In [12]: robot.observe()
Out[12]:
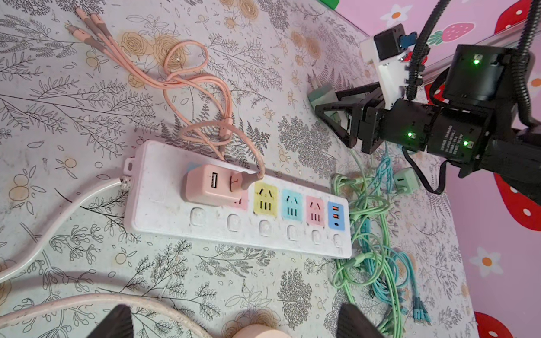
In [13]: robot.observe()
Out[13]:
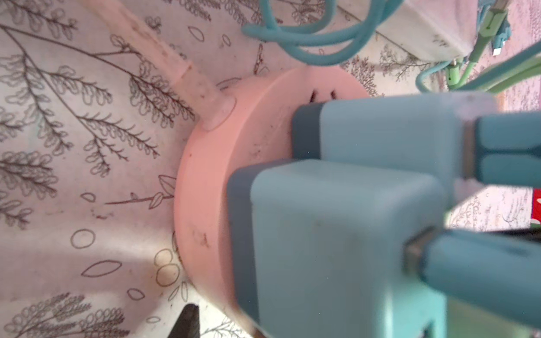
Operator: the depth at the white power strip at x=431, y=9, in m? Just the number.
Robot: 0.161
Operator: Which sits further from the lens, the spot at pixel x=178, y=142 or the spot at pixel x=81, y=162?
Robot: spot at pixel x=178, y=142
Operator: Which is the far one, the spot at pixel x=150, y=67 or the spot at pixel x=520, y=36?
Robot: spot at pixel x=520, y=36
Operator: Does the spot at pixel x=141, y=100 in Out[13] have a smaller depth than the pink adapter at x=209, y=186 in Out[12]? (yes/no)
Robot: Yes
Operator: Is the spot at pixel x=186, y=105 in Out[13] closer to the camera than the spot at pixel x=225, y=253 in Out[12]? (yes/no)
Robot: Yes
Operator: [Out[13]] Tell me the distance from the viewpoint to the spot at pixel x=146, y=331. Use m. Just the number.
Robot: 0.100
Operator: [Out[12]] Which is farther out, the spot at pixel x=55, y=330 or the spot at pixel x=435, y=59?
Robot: spot at pixel x=435, y=59
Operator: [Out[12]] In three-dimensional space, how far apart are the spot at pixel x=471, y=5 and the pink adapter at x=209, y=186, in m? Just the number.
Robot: 0.753
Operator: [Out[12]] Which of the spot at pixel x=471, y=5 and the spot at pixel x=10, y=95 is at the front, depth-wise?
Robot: spot at pixel x=10, y=95
